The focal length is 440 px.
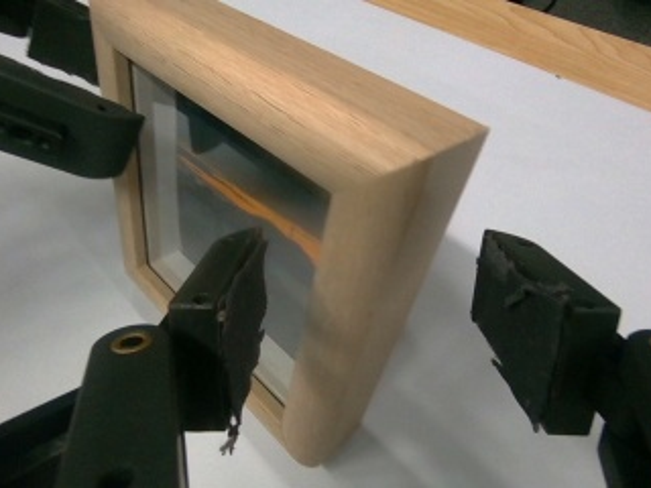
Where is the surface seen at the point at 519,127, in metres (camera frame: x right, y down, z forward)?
(0.109, -0.065, 0.246)

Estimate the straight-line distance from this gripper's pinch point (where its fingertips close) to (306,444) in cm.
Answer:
6.4

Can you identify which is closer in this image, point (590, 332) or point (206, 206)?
point (590, 332)

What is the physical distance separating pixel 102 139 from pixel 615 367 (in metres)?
0.130

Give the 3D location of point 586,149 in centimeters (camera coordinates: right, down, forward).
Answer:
(13.8, -5.0, 23.2)

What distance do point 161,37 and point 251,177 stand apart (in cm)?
3.6

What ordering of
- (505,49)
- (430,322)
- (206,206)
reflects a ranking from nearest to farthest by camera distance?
(206,206) → (430,322) → (505,49)

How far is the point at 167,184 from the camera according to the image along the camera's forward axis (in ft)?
0.492

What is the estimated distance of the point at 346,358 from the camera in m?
0.092

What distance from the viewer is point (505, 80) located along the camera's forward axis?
10.65 inches

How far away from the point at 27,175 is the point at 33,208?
30mm

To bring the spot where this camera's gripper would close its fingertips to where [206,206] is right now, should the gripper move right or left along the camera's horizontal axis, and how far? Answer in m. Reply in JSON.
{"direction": "left", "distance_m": 0.044}

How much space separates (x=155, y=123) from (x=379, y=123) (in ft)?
0.312

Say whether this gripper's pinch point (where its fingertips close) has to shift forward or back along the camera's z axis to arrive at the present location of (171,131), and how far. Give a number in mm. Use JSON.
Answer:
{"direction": "forward", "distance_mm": 24}

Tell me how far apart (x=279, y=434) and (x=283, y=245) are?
0.270 feet

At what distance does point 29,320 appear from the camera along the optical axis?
205mm

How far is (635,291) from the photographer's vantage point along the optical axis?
0.184 metres

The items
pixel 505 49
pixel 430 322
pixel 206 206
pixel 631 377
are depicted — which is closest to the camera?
pixel 631 377

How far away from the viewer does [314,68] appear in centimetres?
8.5

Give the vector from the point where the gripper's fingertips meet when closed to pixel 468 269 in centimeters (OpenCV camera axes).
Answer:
(5.5, 0.5, 8.6)

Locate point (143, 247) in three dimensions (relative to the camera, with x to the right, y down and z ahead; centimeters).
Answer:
(-7.2, 0.1, 17.4)

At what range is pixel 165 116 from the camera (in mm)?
134

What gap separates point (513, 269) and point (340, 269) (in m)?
0.033

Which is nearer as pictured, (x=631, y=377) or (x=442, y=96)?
(x=631, y=377)

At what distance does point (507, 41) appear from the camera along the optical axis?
32.8cm

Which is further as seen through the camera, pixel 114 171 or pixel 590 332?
pixel 114 171

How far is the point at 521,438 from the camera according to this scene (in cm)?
15.6
